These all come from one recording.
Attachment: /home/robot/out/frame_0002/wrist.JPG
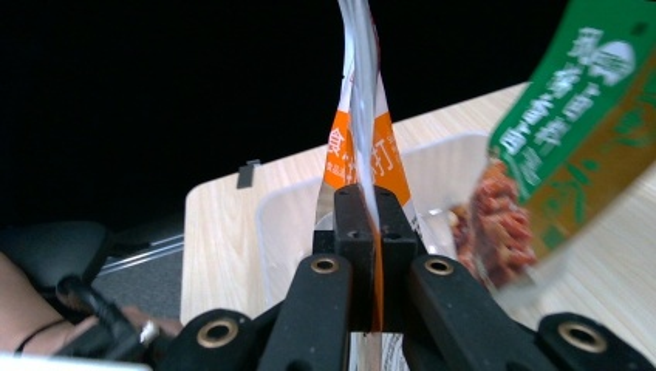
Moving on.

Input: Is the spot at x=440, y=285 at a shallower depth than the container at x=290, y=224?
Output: yes
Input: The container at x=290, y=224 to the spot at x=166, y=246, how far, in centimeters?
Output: 109.9 centimeters
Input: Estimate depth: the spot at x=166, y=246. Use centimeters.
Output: 125.5 centimeters
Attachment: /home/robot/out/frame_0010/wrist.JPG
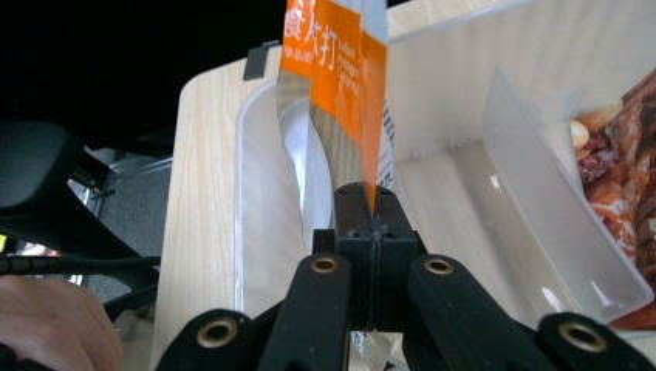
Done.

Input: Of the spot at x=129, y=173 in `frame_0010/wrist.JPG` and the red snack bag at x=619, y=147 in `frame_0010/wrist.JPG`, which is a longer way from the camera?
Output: the spot at x=129, y=173 in `frame_0010/wrist.JPG`
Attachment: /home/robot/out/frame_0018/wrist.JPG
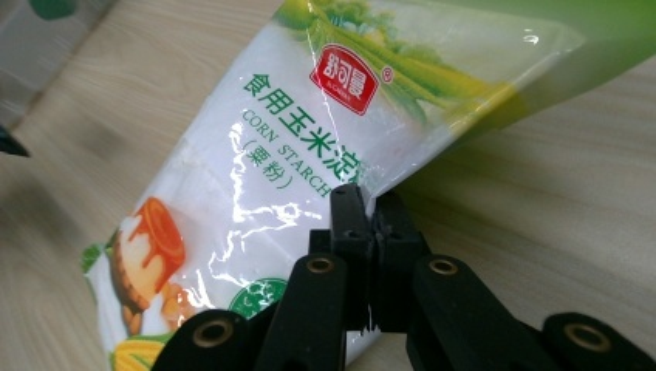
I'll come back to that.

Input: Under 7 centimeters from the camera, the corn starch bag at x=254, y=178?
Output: no
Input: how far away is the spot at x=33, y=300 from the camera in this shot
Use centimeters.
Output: 21.4 centimeters
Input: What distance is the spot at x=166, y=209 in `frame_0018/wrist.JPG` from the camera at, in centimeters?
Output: 11.4 centimeters
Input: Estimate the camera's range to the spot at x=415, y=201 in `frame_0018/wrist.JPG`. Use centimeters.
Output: 14.2 centimeters
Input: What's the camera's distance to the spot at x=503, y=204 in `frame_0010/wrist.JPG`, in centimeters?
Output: 20.6 centimeters
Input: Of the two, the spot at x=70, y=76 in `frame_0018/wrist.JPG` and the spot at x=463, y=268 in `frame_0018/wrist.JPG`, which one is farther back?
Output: the spot at x=70, y=76 in `frame_0018/wrist.JPG`
